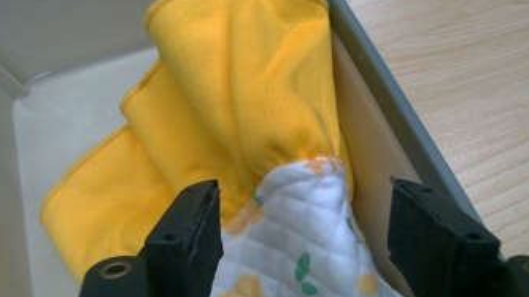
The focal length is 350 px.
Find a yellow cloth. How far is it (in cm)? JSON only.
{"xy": [229, 110], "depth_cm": 11.8}
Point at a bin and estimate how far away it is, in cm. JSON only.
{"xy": [42, 56], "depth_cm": 21.7}
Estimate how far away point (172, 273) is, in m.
0.069
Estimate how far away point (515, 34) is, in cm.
24.7
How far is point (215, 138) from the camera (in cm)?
12.5
